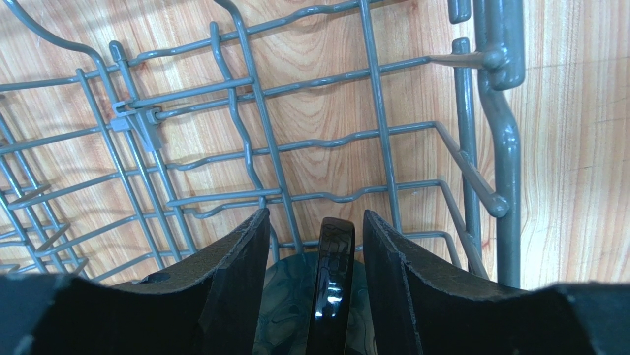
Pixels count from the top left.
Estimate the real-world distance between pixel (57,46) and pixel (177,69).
Approximately 7.6 centimetres
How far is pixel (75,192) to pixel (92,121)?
Approximately 5.6 centimetres
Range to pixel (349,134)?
Approximately 16.3 centimetres
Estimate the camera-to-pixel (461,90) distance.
Approximately 14.1 centimetres
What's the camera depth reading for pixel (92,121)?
Approximately 19.2 centimetres
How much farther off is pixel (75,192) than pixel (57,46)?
Approximately 3.5 centimetres
